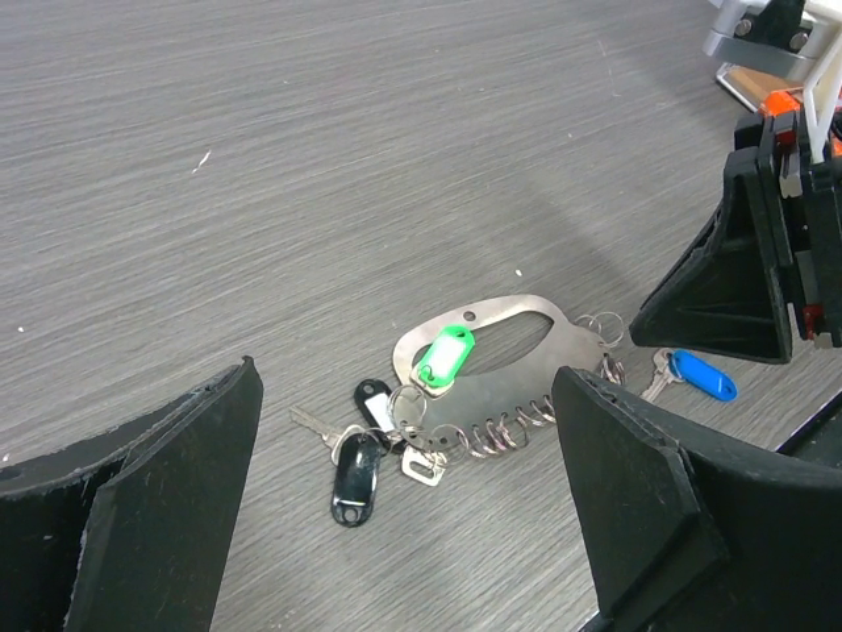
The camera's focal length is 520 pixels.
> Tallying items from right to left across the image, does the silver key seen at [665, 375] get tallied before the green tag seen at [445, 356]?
yes
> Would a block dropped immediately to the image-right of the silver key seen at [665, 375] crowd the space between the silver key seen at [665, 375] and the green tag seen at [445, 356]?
no
